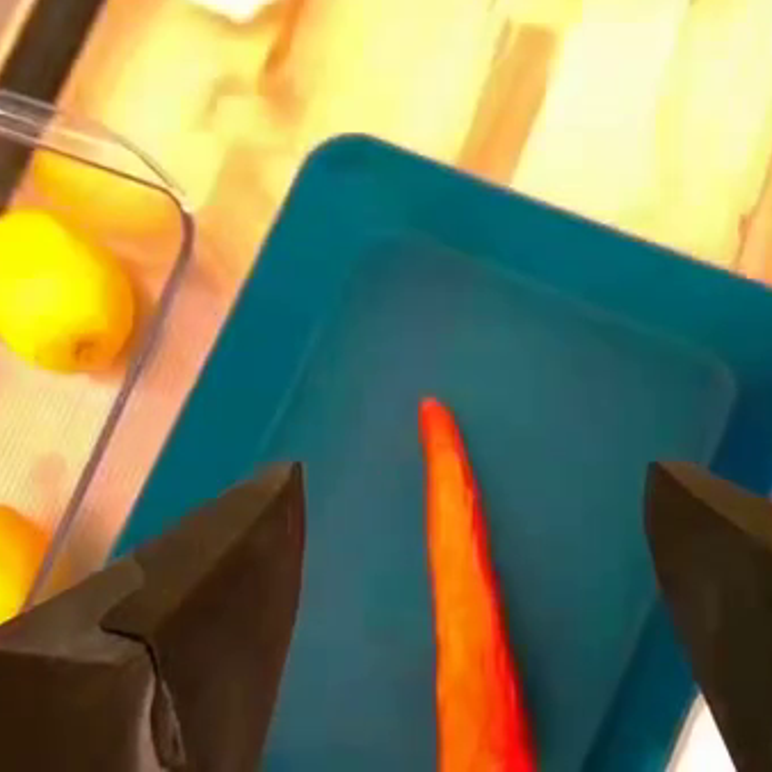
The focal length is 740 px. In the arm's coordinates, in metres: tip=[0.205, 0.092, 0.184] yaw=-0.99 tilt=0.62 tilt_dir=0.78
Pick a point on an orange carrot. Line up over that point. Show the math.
Orange carrot: at (455, 567)
Where the gripper would land: (501, 540)
Gap right in the image ≈ -0.016 m
Gap up in the image ≈ -0.010 m
Image right, in the arm's axes = (cos(yaw), sin(yaw)) = (cos(-0.99), sin(-0.99)) = (0.549, -0.836)
Image up, in the arm's axes = (-sin(yaw), cos(yaw)) = (0.836, 0.549)
Move = gap right · image right + gap up · image up = -0.016 · (0.549, -0.836) + (-0.010) · (0.836, 0.549) = (-0.017, 0.008) m
Target = tip + move = (0.205, 0.092) + (-0.017, 0.008) = (0.188, 0.100) m
Length of the move = √((-0.017)² + 0.008²) = 0.019 m
Lined up before moving (within 0.02 m)? 0.019 < 0.02, so yes
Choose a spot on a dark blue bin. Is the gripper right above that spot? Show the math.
Dark blue bin: at (585, 362)
Where the gripper would land: (501, 540)
Gap right in the image ≈ 0.037 m
Gap up in the image ≈ 0.070 m
Image right, in the arm's axes = (cos(yaw), sin(yaw)) = (cos(-0.99), sin(-0.99)) = (0.549, -0.836)
Image up, in the arm's axes = (-sin(yaw), cos(yaw)) = (0.836, 0.549)
Move = gap right · image right + gap up · image up = 0.037 · (0.549, -0.836) + 0.070 · (0.836, 0.549) = (0.079, 0.007) m
Target = tip + move = (0.205, 0.092) + (0.079, 0.007) = (0.284, 0.099) m
Length of the move = √(0.079² + 0.007²) = 0.079 m
Lined up (within 0.02 m)? 0.079 ≥ 0.02, so no
